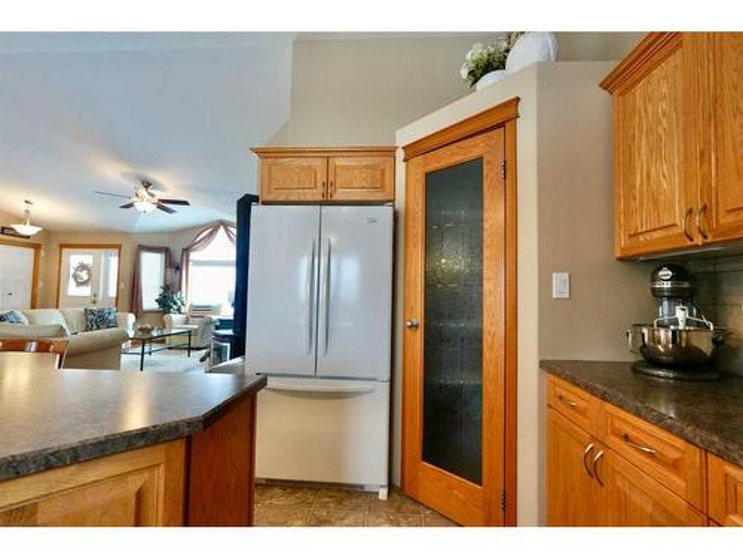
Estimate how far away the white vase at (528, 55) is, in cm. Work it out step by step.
Endpoints: (506, 60), (557, 45)
Real size: about 26.6 cm
Apparent size = sqrt((557 - 506)^2 + (60 - 45)^2) = 53 px
Focal length: about 370 px
Depth = focal length * real size / apparent size = 370 * 26.6 / 53 = 185.7 cm
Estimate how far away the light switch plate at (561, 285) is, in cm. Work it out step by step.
Endpoints: (561, 271), (561, 299)
Real size: about 12.1 cm
Apparent size = 299 - 271 = 28 px
Depth = focal length * real size / apparent size = 370 * 12.1 / 28 = 159.9 cm
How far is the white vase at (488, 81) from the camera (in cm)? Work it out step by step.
Endpoints: (474, 86), (505, 71)
Real size: about 19.0 cm
Apparent size = sqrt((505 - 474)^2 + (86 - 71)^2) = 34 px
Depth = focal length * real size / apparent size = 370 * 19.0 / 34 = 206.8 cm
